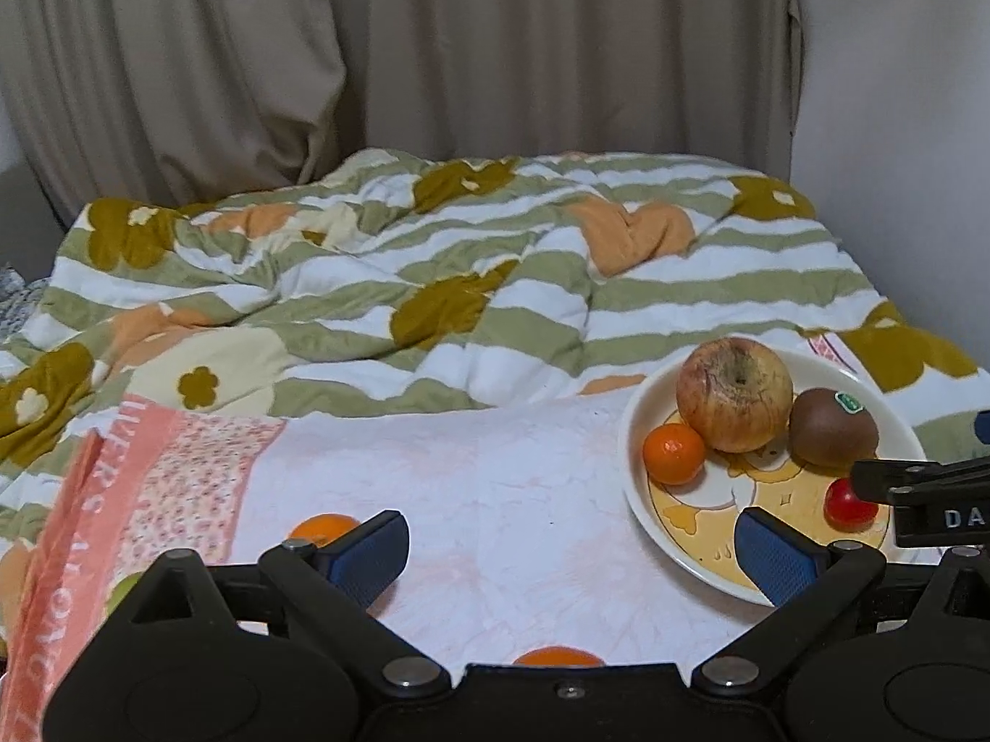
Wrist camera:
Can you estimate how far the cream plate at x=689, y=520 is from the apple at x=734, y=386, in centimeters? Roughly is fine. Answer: About 8 centimeters apart.
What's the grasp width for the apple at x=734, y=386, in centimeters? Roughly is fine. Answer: Maybe 7 centimeters.
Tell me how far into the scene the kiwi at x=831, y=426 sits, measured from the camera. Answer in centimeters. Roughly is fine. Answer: I'd estimate 31 centimeters.
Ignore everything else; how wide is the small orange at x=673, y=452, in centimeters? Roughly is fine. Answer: I'd estimate 4 centimeters.
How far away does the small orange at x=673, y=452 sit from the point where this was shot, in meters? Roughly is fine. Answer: It's 0.31 meters away.
